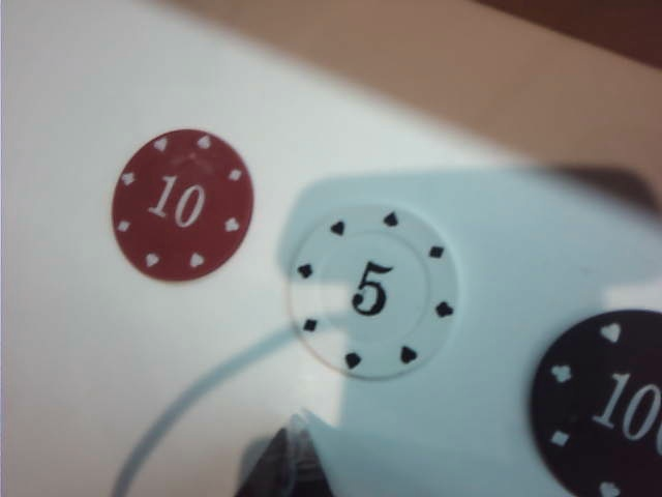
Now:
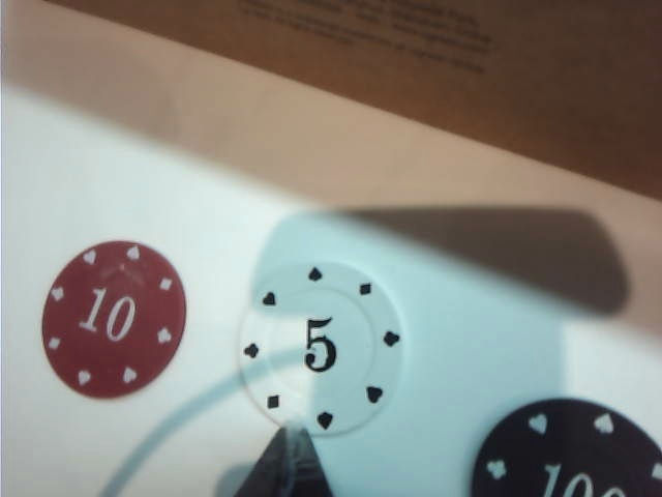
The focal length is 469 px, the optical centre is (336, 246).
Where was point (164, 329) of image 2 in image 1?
[232, 219]
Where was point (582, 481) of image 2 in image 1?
[651, 392]
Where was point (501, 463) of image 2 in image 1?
[566, 368]
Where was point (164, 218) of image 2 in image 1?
[236, 110]
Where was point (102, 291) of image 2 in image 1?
[172, 179]
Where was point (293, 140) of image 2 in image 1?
[373, 34]
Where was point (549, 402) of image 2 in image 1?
[622, 312]
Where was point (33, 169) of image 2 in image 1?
[106, 55]
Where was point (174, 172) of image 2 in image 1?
[248, 63]
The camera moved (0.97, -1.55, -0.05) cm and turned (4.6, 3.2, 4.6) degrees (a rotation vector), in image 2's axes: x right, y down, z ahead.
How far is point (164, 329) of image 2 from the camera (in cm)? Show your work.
Same point in image 1: (232, 219)
Lens distortion: small
With the camera's turn undone = (232, 219) rotated by (-4.6, -3.2, -4.6) degrees = (204, 266)
Shift in y = 266 - 329 = -63 px
Pixels from centre = 266 - 246 = 20 px
Depth = (focal length * move down - pixels from centre * move ahead) / shift = (469 * (-1.55) - 20 * (-0.05)) / (-63) = (-726.95 - (-1)) / (-63) = -725.95 / (-63) = 11.5 cm
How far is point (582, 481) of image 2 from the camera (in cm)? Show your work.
Same point in image 1: (651, 392)
Lens distortion: small
With the camera's turn undone = (651, 392) rotated by (-4.6, -3.2, -4.6) degrees = (634, 403)
Shift in y = 403 - 481 = -78 px
Pixels from centre = 403 - 246 = 157 px
Depth = (focal length * move down - pixels from centre * move ahead) / shift = (469 * (-1.55) - 157 * (-0.05)) / (-78) = (-726.95 - (-7.85)) / (-78) = -719.1 / (-78) = 9.2 cm
